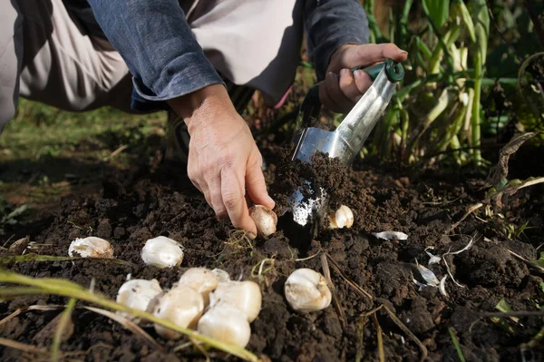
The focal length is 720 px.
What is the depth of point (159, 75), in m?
0.845
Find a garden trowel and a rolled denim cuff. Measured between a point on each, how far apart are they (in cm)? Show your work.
Garden trowel: at (340, 135), depth ≈ 87.1 cm
Rolled denim cuff: at (175, 82), depth ≈ 82.2 cm
Difference across the image ≈ 20.1 cm
Depth difference = 87.1 - 82.2 = 4.9 cm
Distance = √(difference across the image² + depth difference²) = √(20.1² + 4.9²) = 20.7 cm
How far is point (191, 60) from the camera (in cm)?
82.4
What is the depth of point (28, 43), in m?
1.055
